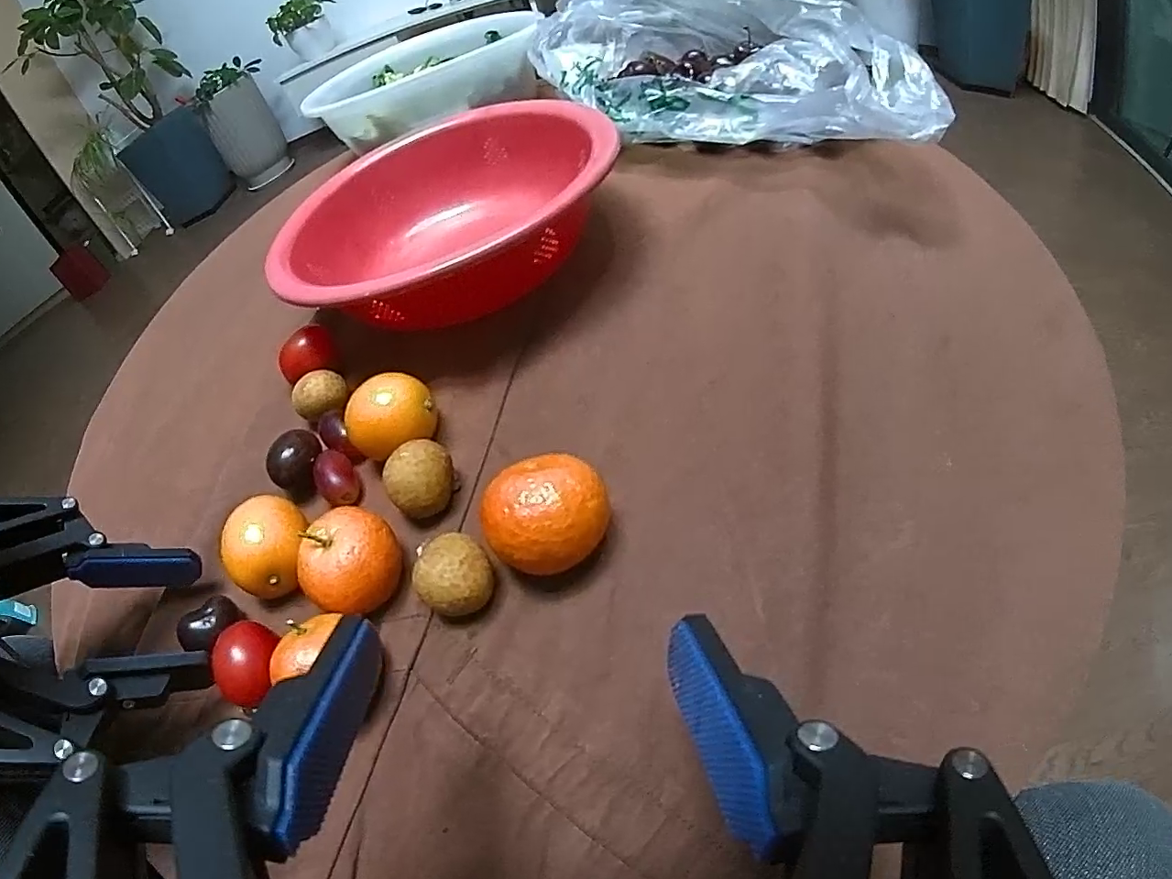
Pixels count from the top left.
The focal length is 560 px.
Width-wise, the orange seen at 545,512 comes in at 3.9 centimeters.
